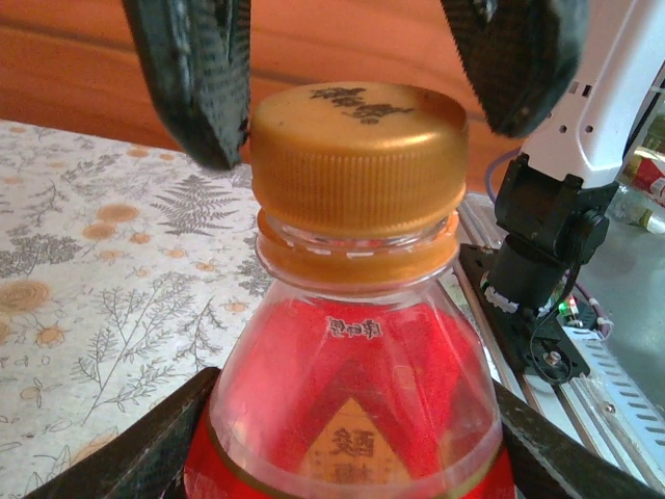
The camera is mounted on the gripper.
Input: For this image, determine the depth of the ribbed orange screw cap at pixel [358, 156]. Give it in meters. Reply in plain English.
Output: The z-distance from the camera to the ribbed orange screw cap at pixel [358, 156] is 0.044 m.
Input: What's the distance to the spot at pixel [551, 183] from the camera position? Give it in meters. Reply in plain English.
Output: By my estimate, the spot at pixel [551, 183] is 0.326 m from the camera.
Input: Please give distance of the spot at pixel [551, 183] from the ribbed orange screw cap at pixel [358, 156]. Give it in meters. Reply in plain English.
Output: In the real scene, the spot at pixel [551, 183] and the ribbed orange screw cap at pixel [358, 156] are separated by 0.334 m, point to point.
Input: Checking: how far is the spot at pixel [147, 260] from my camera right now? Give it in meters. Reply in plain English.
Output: Relative to the camera, the spot at pixel [147, 260] sits at a depth of 0.374 m.
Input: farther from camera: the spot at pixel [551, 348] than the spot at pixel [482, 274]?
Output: No.
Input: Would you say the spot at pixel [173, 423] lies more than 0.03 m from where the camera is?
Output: Yes.
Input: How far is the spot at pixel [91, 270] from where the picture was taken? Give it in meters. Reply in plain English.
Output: Along the camera's viewing axis, the spot at pixel [91, 270] is 0.347 m out.
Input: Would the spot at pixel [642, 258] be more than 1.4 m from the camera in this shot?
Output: No.
